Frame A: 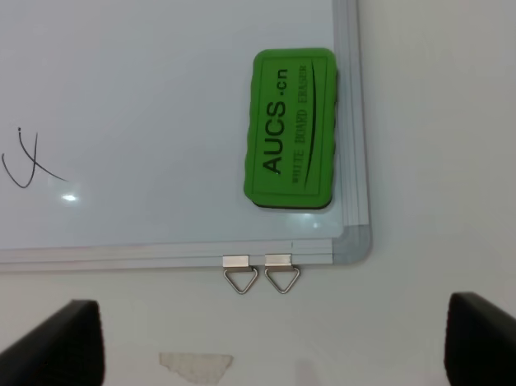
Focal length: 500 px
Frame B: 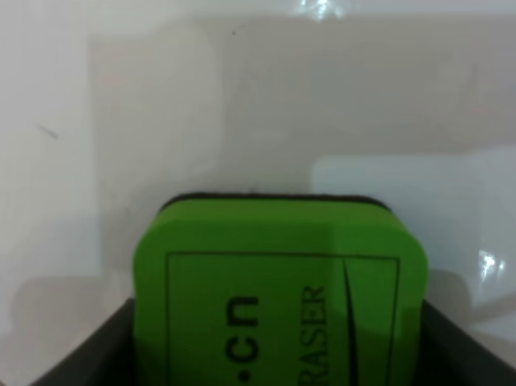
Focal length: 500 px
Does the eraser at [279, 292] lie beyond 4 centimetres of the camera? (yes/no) yes
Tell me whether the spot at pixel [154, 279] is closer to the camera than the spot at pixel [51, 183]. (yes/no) yes
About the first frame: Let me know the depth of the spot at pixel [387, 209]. Along the camera's viewing axis, the spot at pixel [387, 209] is 33.7 centimetres out.
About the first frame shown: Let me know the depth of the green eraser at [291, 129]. From the lens, the green eraser at [291, 129] is about 33.1 centimetres away.
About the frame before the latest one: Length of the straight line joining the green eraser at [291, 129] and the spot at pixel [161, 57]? The estimated distance from the spot at pixel [161, 57] to the green eraser at [291, 129] is 12.7 centimetres.
